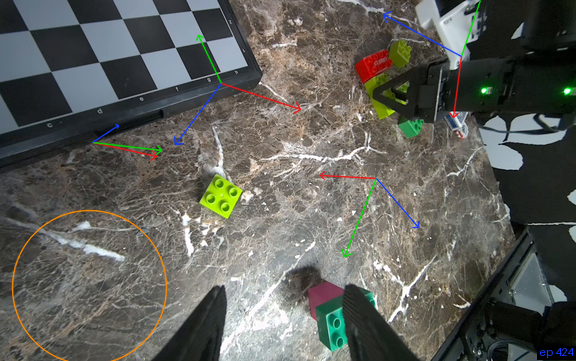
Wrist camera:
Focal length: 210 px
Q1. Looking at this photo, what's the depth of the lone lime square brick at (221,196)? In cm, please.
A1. Approx. 20.6 cm.

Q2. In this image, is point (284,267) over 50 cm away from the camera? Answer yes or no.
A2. No.

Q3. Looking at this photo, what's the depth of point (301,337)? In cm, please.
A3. Approx. 24.7 cm.

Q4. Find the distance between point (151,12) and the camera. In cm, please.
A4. Approx. 18.6 cm.

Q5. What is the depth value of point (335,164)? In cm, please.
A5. Approx. 30.4 cm.

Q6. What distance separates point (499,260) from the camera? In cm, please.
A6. Approx. 48.5 cm.

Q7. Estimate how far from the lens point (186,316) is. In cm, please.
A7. Approx. 19.6 cm.

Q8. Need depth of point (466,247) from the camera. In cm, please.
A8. Approx. 43.3 cm.

